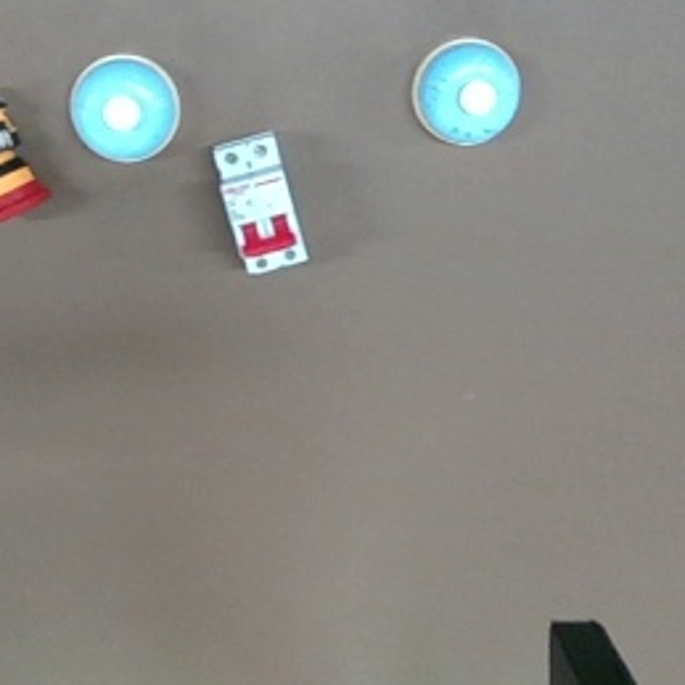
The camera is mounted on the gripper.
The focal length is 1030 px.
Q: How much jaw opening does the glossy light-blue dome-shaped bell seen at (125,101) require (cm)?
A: 6.0 cm
